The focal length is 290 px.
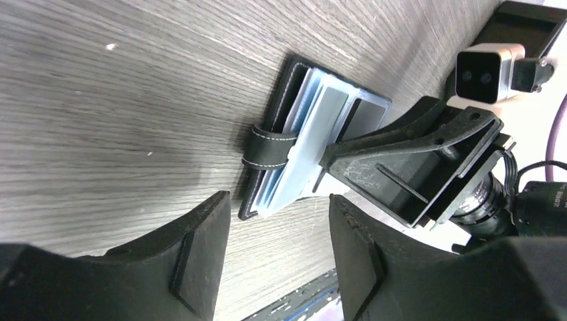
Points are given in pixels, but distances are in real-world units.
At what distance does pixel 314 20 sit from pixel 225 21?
0.189 ft

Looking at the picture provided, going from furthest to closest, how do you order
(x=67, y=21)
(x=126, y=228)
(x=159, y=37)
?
(x=126, y=228) → (x=159, y=37) → (x=67, y=21)

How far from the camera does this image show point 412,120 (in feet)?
0.77

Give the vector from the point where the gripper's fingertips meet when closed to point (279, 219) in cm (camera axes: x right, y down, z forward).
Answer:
(-0.1, 3.0, 9.0)

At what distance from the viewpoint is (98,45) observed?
91 mm

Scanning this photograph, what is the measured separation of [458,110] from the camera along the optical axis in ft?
0.75

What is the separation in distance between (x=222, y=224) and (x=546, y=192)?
9.87 inches

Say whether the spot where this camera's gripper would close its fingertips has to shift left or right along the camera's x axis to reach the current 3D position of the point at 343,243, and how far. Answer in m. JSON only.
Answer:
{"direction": "right", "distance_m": 0.026}

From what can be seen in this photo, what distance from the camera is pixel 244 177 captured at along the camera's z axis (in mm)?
177

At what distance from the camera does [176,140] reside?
0.13 meters

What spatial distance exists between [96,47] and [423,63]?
30.3cm

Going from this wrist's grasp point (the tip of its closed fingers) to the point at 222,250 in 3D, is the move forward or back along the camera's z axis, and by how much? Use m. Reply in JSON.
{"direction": "back", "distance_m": 0.020}

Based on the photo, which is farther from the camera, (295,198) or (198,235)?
(295,198)

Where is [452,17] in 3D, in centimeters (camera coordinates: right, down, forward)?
(17.6, -15.1, 29.7)

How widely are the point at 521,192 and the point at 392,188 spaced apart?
11.9 centimetres

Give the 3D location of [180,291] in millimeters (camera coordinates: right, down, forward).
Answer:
(-27, 35, 77)

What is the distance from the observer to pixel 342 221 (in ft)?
0.37

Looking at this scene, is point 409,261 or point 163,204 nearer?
point 409,261

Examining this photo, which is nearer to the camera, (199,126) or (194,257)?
(194,257)

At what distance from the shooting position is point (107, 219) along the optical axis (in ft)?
0.41

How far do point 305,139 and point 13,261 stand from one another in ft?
0.52

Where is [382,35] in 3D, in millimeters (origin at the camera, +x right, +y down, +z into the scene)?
(73, -94, 214)

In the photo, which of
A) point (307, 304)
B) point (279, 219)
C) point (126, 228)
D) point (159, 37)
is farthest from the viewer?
point (307, 304)

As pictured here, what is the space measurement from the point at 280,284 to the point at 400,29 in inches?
10.79

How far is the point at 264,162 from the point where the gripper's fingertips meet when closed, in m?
0.02

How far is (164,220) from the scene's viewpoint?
0.15 m

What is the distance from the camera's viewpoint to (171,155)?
5.17 inches
